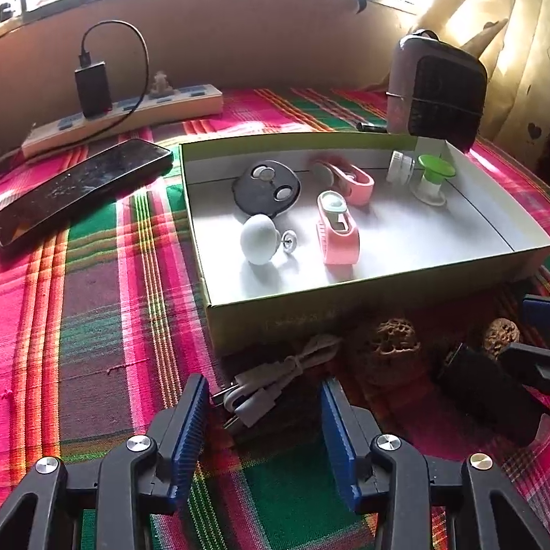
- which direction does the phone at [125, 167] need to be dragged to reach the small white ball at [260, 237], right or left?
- Right
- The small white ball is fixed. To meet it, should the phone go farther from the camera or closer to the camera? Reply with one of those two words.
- Closer
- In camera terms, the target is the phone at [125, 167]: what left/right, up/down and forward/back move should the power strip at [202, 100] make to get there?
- Left: 1.6 inches, down: 5.1 inches, back: 3.6 inches
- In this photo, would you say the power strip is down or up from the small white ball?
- Up
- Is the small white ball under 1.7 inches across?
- Yep
